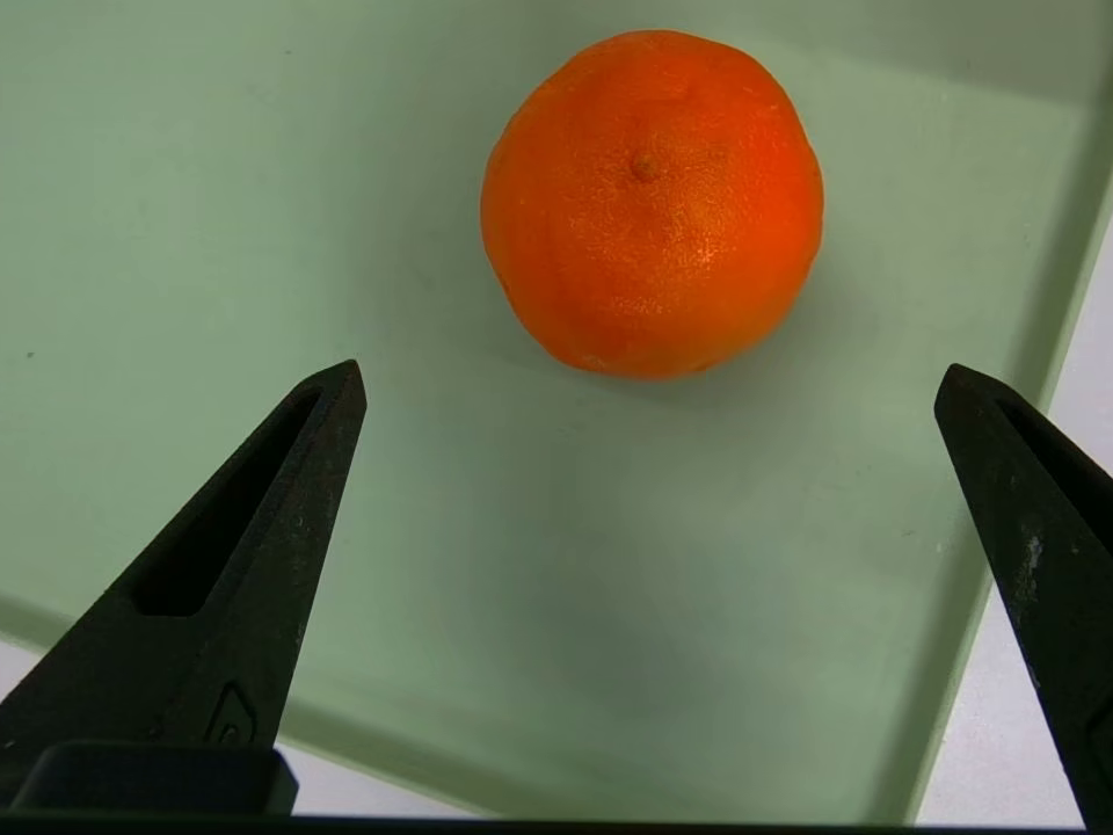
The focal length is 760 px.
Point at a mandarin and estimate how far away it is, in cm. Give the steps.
Location: (650, 203)
Edge pixels: (578, 53), (726, 358)
Size in the image = √((726 − 578)² + (358 − 53)²) = 339 px
Physical size ≈ 6.7 cm
Depth = focal length × physical size ÷ size in the image = 760 × 6.7 ÷ 339 = 15.0 cm
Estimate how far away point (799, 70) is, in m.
0.20
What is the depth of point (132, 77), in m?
0.23
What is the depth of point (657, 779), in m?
0.22
